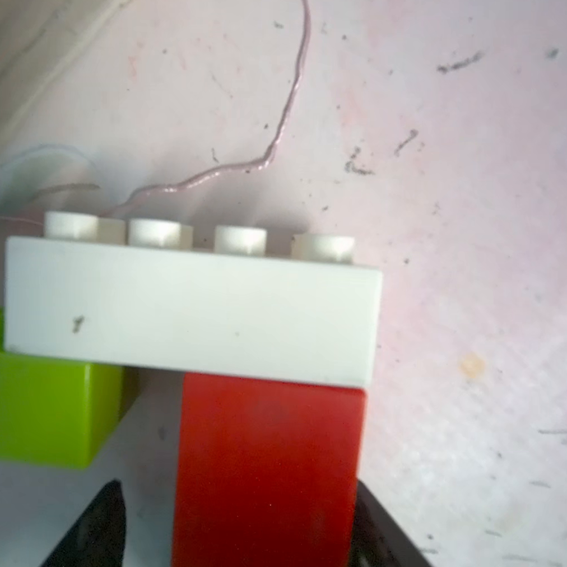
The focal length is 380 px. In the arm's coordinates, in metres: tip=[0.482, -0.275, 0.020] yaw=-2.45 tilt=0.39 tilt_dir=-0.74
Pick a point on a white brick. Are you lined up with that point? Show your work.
White brick: pixel (193, 307)
Where the gripper would land: (233, 475)
Error right in the image ≈ -0.006 m
Error up in the image ≈ 0.046 m
Image right, in the arm's axes = (cos(yaw), sin(yaw)) = (cos(-2.45), sin(-2.45)) = (-0.770, -0.638)
Image up, in the arm's axes = (-sin(yaw), cos(yaw)) = (0.638, -0.770)
Move = error right × image right + error up × image up = -0.006 × (-0.770, -0.638) + 0.046 × (0.638, -0.770) = (0.034, -0.032) m
New position = tip + move = (0.482, -0.275) + (0.034, -0.032) = (0.516, -0.307) m
Length of the move = √(0.034² + (-0.032)²) = 0.047 m
Lined up (within 0.02 m)? 0.047 ≥ 0.02, so no
